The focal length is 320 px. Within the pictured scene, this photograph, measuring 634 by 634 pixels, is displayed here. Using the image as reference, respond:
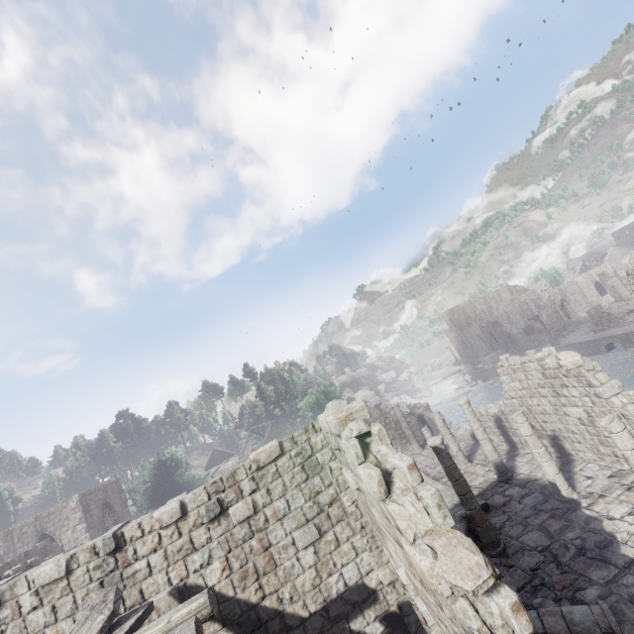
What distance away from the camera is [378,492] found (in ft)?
14.9

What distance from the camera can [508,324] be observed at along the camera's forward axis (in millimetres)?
74438

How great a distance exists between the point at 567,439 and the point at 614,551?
19.0 feet

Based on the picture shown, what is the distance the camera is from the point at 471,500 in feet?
36.5

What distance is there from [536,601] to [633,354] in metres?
34.8

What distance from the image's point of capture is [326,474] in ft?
26.9

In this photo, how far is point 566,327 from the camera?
51.5 meters

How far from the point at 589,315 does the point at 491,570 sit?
52208mm

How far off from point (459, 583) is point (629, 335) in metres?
42.9

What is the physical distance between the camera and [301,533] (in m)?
7.68

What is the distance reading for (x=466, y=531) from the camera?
11.1 metres

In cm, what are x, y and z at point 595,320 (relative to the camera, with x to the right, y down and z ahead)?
(3695, 46, 4200)

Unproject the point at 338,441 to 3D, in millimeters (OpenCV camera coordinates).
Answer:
(442, 2581, 6582)

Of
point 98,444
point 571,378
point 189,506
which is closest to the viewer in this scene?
point 189,506

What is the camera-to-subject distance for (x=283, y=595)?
24.0ft

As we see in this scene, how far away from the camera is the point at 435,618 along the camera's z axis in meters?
4.51

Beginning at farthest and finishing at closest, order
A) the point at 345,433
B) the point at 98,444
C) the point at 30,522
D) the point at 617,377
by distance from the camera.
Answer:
the point at 98,444 → the point at 617,377 → the point at 30,522 → the point at 345,433

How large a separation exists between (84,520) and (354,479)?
95.5 feet

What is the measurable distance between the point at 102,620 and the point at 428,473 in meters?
18.7

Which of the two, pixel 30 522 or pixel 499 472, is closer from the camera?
pixel 499 472

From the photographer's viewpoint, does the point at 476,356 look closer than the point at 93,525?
No

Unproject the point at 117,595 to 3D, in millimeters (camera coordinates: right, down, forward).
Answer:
(-3854, 5385, 6121)

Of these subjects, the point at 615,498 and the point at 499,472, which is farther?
the point at 499,472
